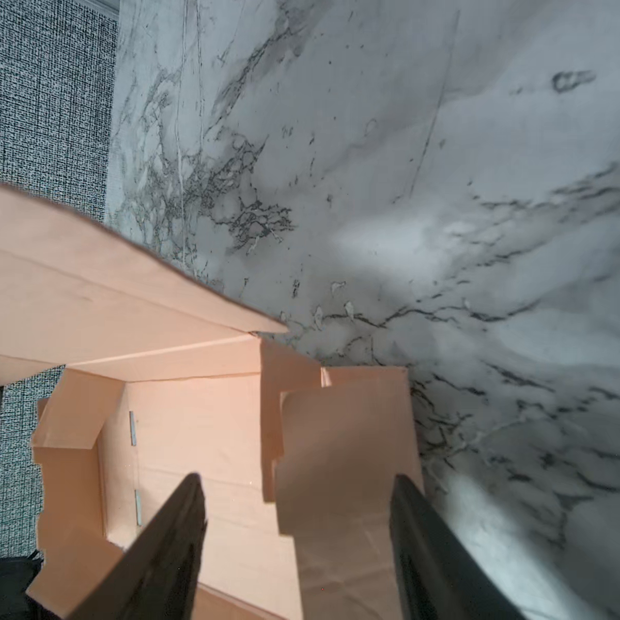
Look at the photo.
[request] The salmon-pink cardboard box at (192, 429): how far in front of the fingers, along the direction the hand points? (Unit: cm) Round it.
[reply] 9 cm.
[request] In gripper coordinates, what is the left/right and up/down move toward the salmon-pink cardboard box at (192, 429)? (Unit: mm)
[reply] Left by 65 mm and down by 69 mm.
